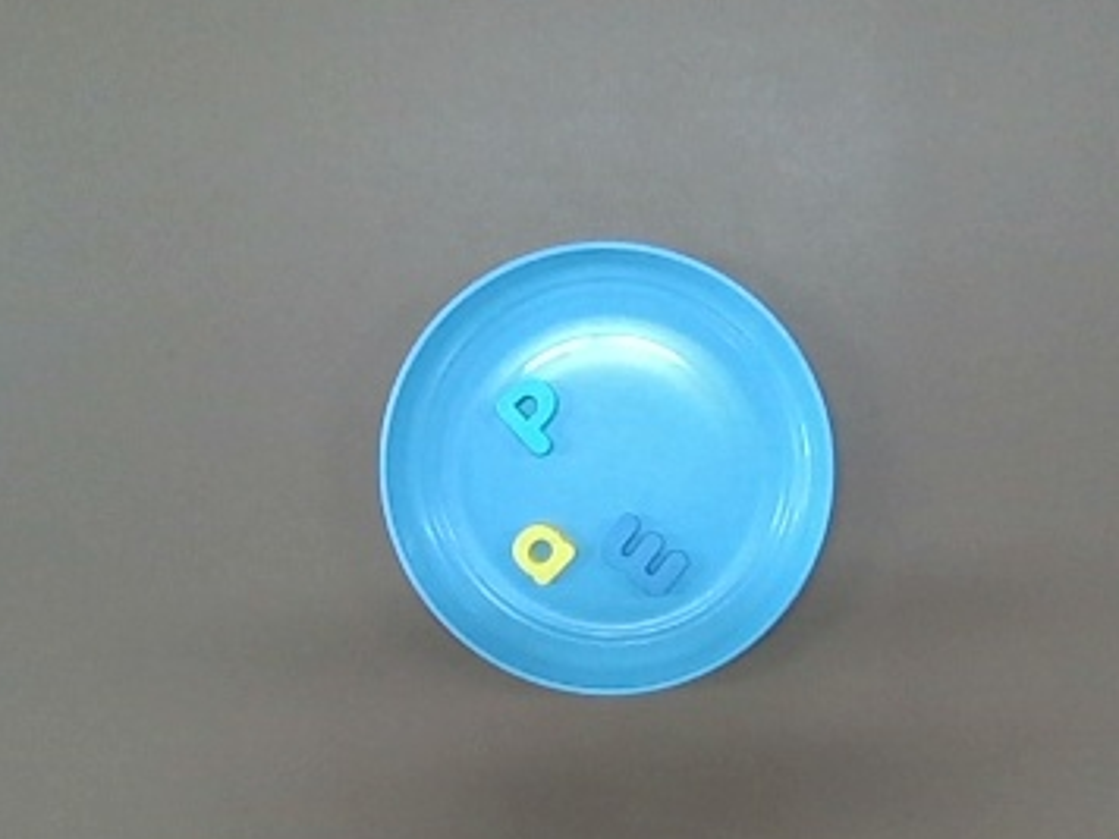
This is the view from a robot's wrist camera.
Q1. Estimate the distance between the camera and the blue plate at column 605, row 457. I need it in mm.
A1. 547 millimetres

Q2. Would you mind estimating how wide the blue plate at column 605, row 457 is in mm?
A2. 196 millimetres

